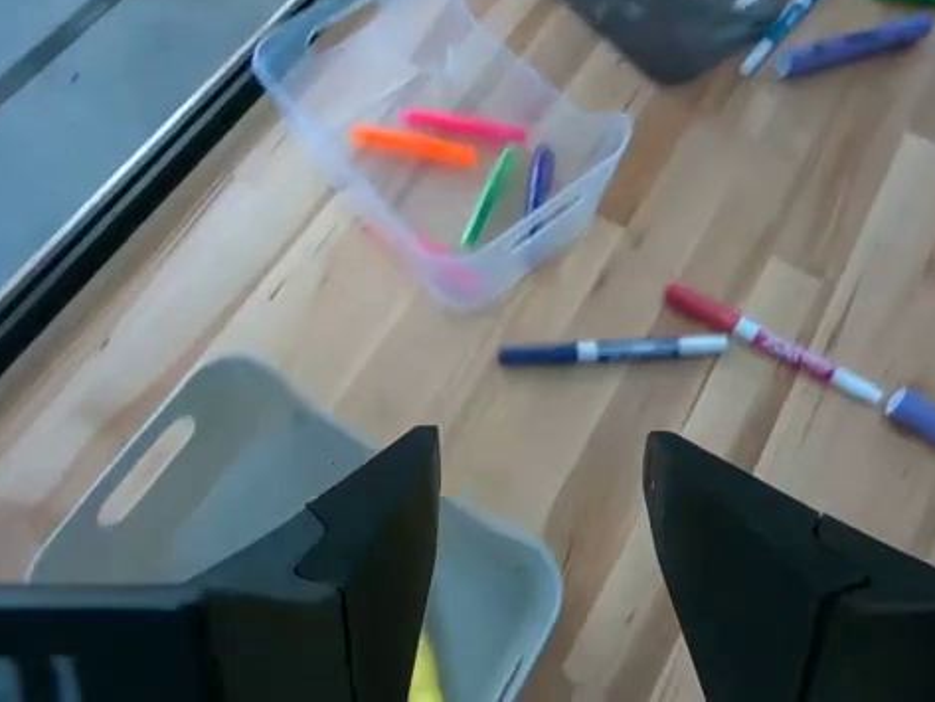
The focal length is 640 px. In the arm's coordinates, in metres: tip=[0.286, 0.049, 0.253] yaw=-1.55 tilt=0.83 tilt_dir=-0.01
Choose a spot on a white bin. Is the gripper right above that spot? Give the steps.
White bin: pixel (238, 487)
Spot straight below the gripper: (506, 613)
Gap right in the picture ≈ -0.145 m
Gap up in the picture ≈ 0.063 m
Picture right, in the arm's axes = (cos(yaw), sin(yaw)) = (cos(-1.55), sin(-1.55)) = (0.021, -1.000)
Picture up, in the arm's axes = (-sin(yaw), cos(yaw)) = (1.000, 0.021)
Move = gap right × picture right + gap up × picture up = -0.145 × (0.021, -1.000) + 0.063 × (1.000, 0.021) = (0.060, 0.146) m
Target = tip + move = (0.286, 0.049) + (0.060, 0.146) = (0.346, 0.195) m
Length of the move = √(0.060² + 0.146²) = 0.158 m
Lined up (within 0.02 m)? 0.158 ≥ 0.02, so no
